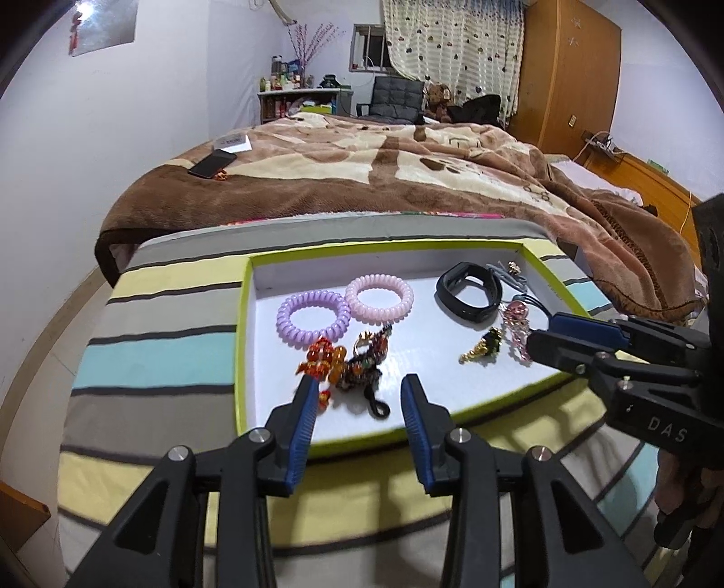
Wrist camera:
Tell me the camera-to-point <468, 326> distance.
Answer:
about 212 millimeters
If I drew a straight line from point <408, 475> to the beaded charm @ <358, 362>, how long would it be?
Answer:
about 71 millimeters
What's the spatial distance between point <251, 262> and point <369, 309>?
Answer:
about 101 millimeters
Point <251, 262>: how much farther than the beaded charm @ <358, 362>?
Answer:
about 49 millimeters
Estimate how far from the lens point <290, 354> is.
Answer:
about 184 millimeters
